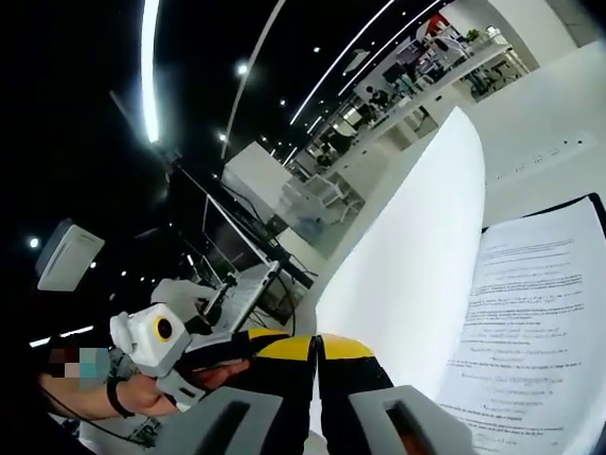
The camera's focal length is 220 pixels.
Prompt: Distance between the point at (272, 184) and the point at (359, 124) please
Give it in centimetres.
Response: 238.0 centimetres

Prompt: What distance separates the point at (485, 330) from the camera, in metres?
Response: 0.143 metres

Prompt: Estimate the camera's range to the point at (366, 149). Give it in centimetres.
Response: 250.5 centimetres

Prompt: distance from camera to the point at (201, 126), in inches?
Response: 128.9 inches

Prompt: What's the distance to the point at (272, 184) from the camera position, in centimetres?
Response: 460.0 centimetres

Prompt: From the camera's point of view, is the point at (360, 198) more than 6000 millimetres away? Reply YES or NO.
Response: NO

